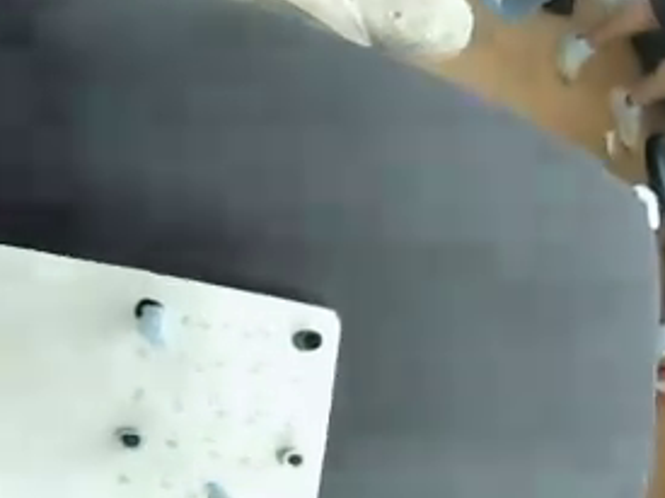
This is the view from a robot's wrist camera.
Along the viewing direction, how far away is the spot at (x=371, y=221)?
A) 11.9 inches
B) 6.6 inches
A
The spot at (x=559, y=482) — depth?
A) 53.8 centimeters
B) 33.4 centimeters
B
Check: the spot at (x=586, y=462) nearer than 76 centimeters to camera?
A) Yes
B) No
A
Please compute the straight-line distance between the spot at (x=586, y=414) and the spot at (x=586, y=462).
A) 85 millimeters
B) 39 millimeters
B
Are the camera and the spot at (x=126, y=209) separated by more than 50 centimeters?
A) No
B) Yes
A
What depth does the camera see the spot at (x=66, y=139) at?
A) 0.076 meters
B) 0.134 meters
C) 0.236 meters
C
